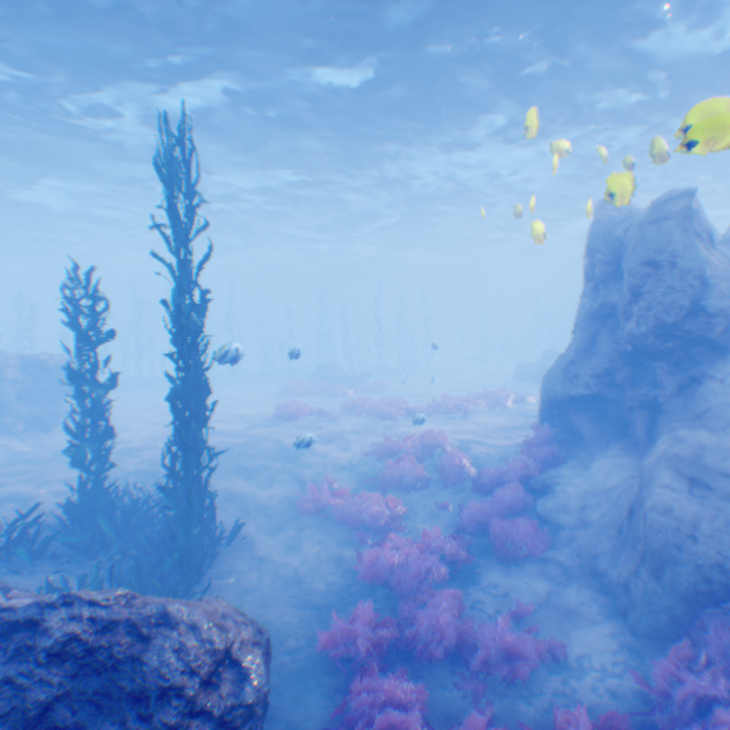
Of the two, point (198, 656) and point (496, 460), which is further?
point (496, 460)

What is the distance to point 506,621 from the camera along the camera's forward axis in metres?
9.35

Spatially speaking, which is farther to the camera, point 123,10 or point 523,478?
point 123,10

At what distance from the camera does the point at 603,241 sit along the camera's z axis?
12.7 meters

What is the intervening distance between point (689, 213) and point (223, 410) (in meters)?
21.6

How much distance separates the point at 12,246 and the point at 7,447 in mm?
40851

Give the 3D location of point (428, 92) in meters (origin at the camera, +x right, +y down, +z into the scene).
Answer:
(2.53, -10.56, 19.71)

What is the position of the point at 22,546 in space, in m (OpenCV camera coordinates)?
(-6.15, 3.25, 10.44)

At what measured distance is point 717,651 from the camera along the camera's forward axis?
778cm

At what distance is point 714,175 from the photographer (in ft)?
101

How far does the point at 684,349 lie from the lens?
10.4 meters

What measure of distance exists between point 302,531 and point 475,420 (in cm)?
941

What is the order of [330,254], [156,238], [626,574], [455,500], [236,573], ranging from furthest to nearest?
[330,254], [156,238], [455,500], [236,573], [626,574]

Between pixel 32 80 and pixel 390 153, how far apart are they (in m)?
15.0

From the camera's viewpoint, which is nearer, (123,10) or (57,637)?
(57,637)

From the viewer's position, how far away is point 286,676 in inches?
327

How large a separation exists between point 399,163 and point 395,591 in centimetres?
2363

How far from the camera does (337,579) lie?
1105cm

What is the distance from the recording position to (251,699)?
5628 millimetres

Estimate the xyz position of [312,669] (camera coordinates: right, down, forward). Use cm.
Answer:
(-74, 459, 846)

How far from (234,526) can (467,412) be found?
12.4 m

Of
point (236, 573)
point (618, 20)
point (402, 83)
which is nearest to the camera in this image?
point (236, 573)

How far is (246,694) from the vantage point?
222 inches
